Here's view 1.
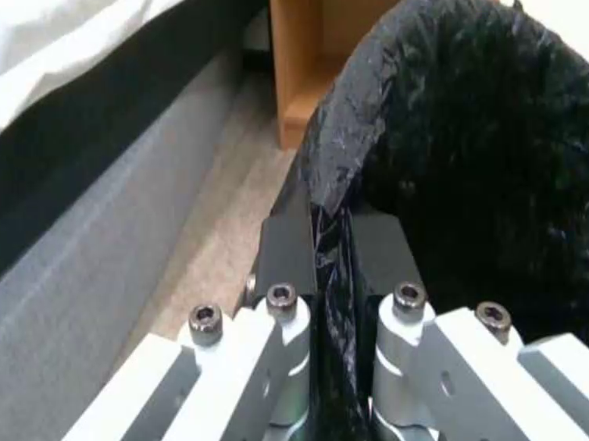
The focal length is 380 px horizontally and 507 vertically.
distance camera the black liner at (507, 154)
approximately 199 millimetres
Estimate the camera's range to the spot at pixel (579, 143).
approximately 197 millimetres
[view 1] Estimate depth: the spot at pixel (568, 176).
approximately 204 millimetres
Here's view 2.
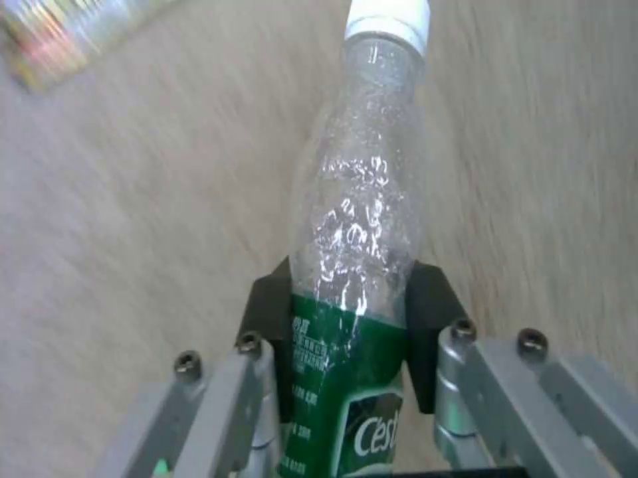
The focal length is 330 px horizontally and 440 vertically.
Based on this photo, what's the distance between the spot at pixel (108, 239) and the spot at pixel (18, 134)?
approximately 122 millimetres
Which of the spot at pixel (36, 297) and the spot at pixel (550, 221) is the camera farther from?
the spot at pixel (36, 297)
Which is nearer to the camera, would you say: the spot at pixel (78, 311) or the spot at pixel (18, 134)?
the spot at pixel (78, 311)
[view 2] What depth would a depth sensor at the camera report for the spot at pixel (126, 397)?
approximately 208 millimetres
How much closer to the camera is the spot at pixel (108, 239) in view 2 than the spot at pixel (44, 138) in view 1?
159 millimetres
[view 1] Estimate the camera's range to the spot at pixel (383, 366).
approximately 89 millimetres
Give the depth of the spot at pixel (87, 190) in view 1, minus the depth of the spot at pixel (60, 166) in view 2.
221 millimetres
